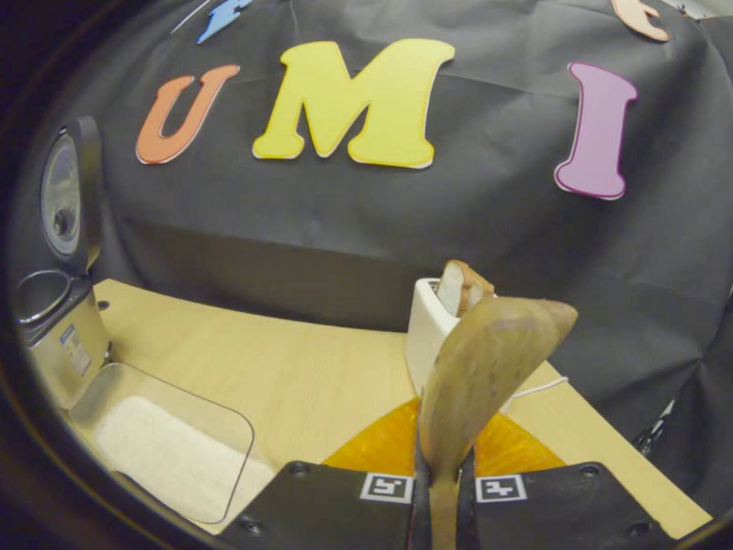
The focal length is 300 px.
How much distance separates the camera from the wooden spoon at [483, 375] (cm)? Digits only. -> 7.0
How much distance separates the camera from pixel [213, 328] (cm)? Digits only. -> 53.0
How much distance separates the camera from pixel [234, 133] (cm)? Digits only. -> 52.1
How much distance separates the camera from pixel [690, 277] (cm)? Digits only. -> 36.0
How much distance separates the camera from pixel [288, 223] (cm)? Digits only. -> 54.8
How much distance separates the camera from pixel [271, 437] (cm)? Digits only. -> 29.8
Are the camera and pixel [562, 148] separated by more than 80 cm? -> Nope.
